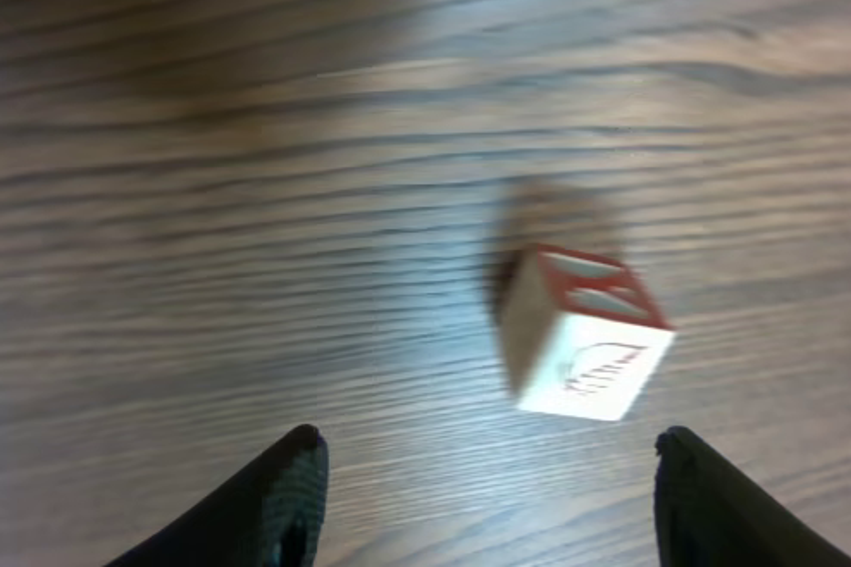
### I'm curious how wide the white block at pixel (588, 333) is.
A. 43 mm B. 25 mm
A

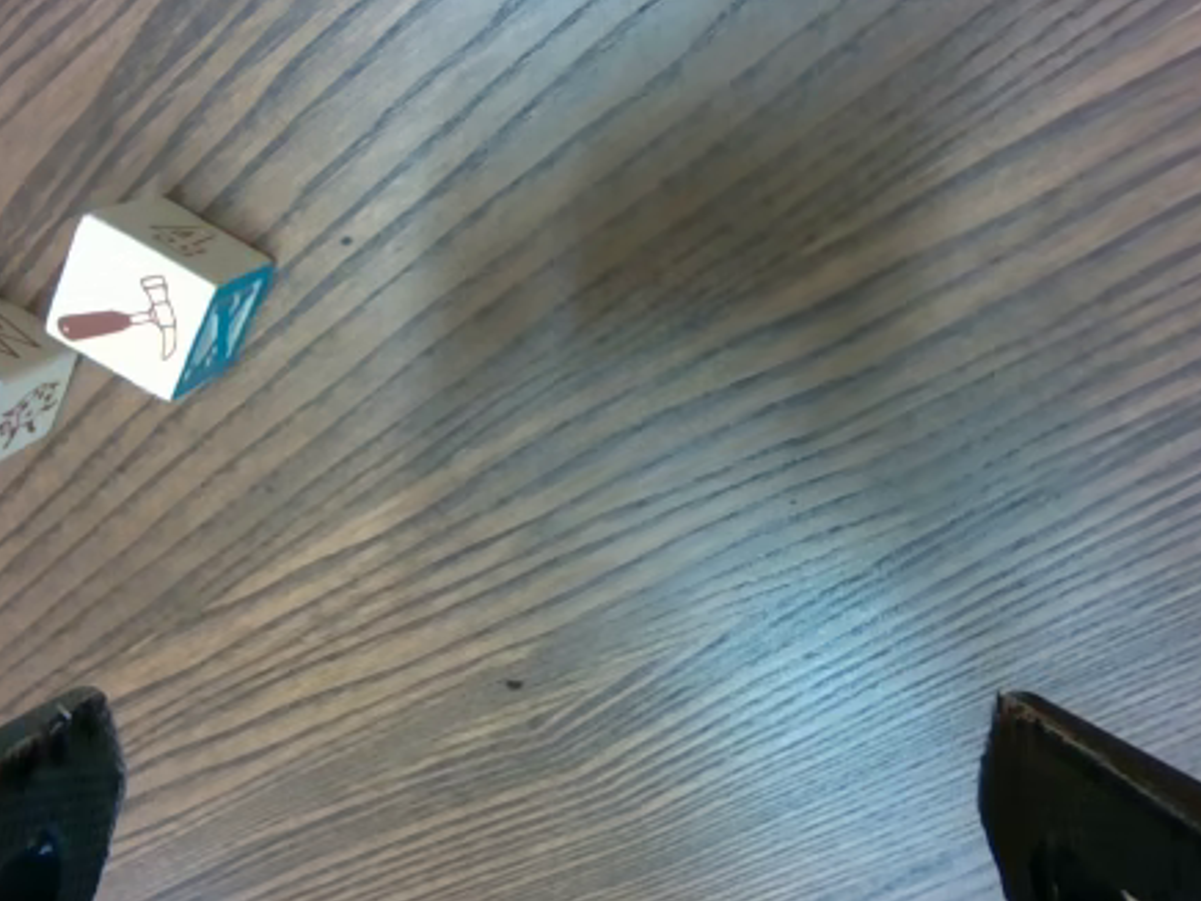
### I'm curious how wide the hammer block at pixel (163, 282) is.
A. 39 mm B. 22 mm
A

